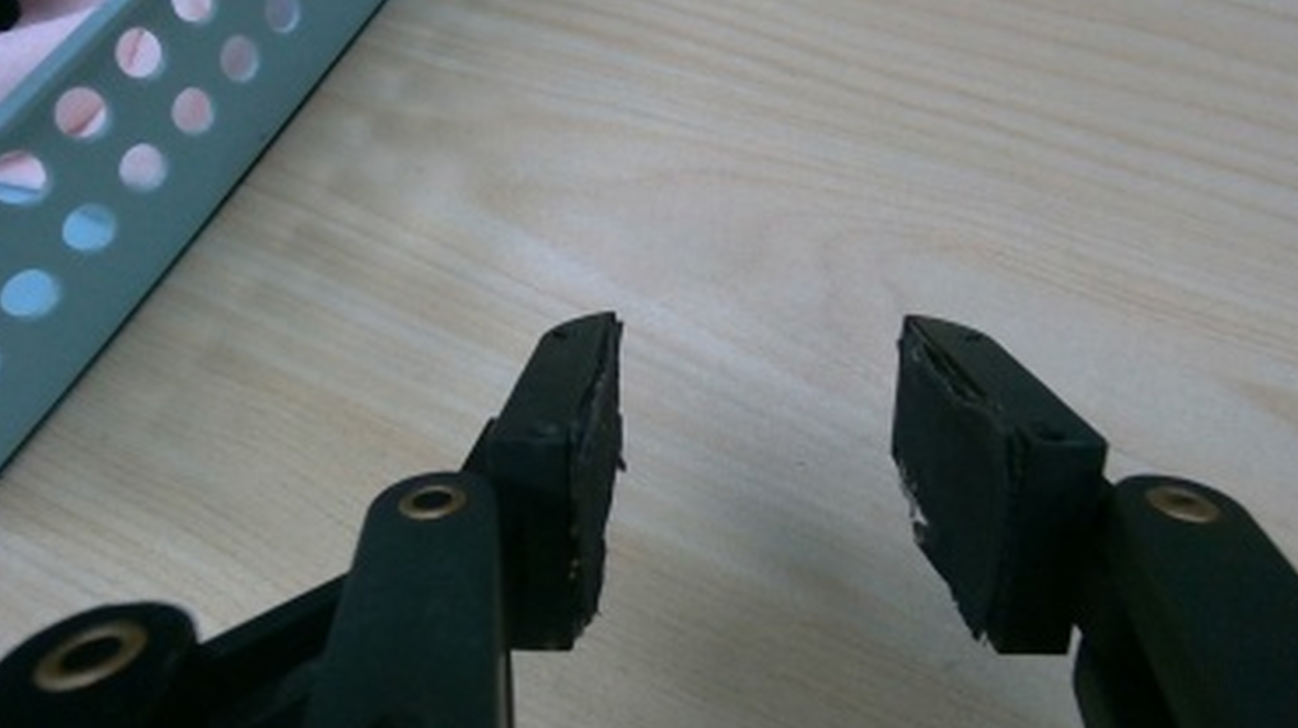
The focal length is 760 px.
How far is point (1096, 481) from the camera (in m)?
0.070
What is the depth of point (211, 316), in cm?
15.8
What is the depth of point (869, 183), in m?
0.164
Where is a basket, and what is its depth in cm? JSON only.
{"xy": [82, 201], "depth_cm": 13.8}
